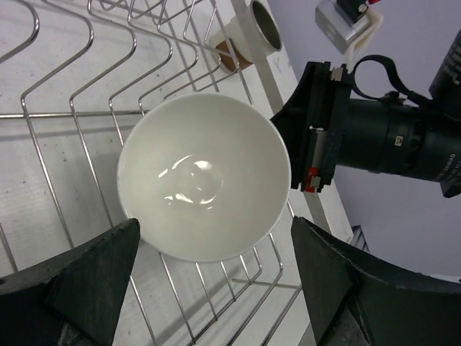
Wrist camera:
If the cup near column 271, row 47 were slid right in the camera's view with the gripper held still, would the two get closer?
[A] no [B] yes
A
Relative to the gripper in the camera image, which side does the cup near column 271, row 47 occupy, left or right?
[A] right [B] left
A
